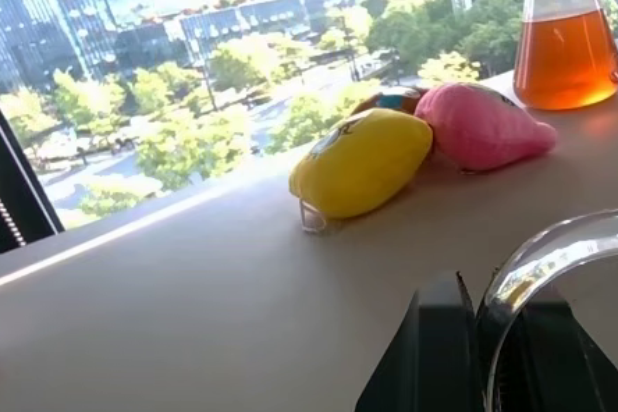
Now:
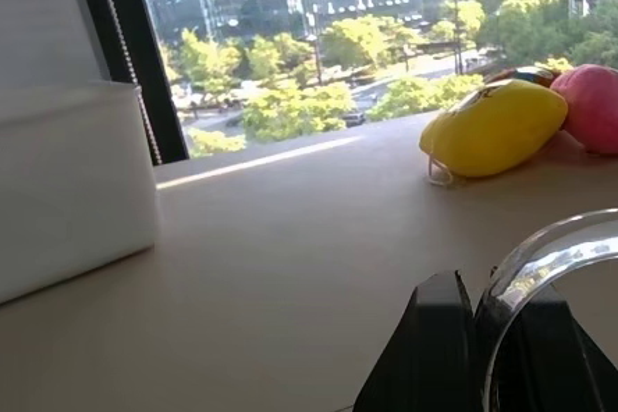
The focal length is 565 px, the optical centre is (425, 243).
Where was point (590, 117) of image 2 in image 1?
[456, 137]
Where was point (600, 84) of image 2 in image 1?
[460, 102]
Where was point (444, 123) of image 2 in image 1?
[307, 166]
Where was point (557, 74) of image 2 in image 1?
[423, 93]
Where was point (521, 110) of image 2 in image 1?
[384, 142]
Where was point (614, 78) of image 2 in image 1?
[474, 94]
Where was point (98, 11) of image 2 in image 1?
out of view
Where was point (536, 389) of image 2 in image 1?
on the gripper
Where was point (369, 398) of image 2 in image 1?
on the gripper
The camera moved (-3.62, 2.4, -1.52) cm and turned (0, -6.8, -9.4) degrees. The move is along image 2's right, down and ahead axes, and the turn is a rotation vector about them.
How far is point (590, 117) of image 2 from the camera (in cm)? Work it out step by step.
Same point in image 1: (456, 137)
Lens distortion: small
Corrected for the turn = (456, 137) rotated by (0, 6.8, 9.4) degrees = (541, 147)
Parallax in x = 541 − 590 = -49 px
Pixels from centre = 541 − 425 = 116 px
Depth = (focal length × move right − pixels from centre × move ahead) / parallax = (565 × (-3.62) − 116 × (-1.52)) / (-49) = (-2045.3 − (-176.32)) / (-49) = -1868.98 / (-49) = 38.1 cm
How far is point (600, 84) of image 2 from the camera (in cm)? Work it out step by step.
Same point in image 1: (460, 102)
Lens distortion: small
Corrected for the turn = (460, 102) rotated by (0, 6.8, 9.4) degrees = (551, 113)
Parallax in x = 551 − 600 = -49 px
Pixels from centre = 551 − 425 = 126 px
Depth = (focal length × move right − pixels from centre × move ahead) / parallax = (565 × (-3.62) − 126 × (-1.52)) / (-49) = (-2045.3 − (-191.52)) / (-49) = -1853.78 / (-49) = 37.8 cm
